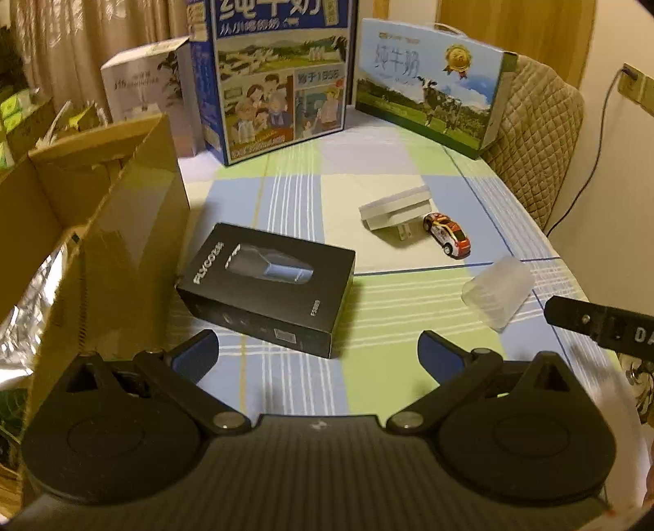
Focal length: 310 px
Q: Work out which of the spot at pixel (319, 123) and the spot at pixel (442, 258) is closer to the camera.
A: the spot at pixel (442, 258)
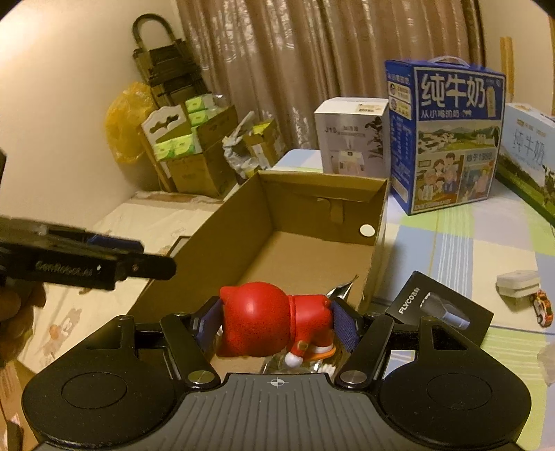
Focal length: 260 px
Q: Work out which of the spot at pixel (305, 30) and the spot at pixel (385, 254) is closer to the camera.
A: the spot at pixel (385, 254)
